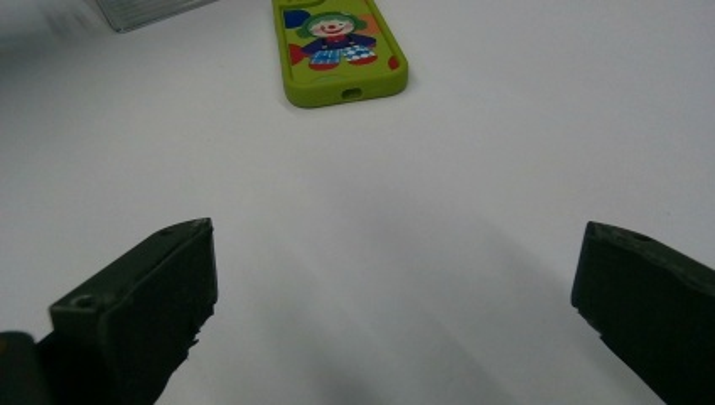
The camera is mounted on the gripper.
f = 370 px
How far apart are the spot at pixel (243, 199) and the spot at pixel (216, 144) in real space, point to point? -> about 4.6 cm
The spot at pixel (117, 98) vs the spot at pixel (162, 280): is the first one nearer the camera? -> no
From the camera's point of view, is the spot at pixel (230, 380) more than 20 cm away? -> no
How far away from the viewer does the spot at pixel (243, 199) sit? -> about 17.4 cm
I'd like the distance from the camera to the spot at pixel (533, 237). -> about 15.5 cm
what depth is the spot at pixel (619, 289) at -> about 7.5 cm
